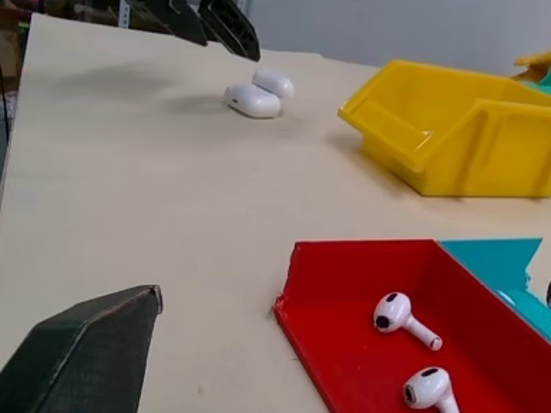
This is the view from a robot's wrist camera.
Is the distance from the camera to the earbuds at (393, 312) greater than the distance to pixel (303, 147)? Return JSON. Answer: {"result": false}
